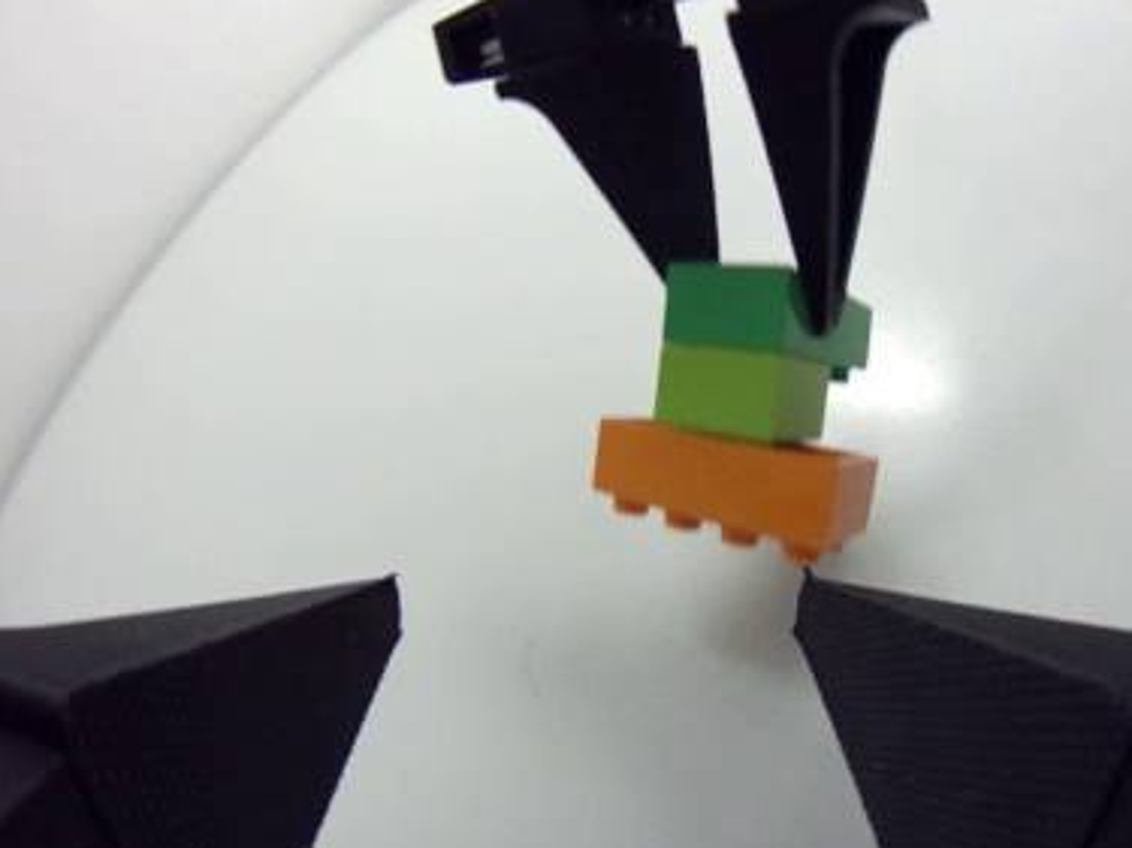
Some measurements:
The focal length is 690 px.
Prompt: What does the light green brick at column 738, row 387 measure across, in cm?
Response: 1.9 cm

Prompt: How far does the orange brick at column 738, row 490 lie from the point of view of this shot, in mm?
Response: 146 mm

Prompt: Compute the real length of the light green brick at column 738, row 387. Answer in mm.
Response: 40 mm

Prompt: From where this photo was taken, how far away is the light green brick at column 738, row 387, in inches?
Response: 5.8 in

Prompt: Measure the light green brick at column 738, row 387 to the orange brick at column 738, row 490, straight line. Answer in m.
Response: 0.022 m

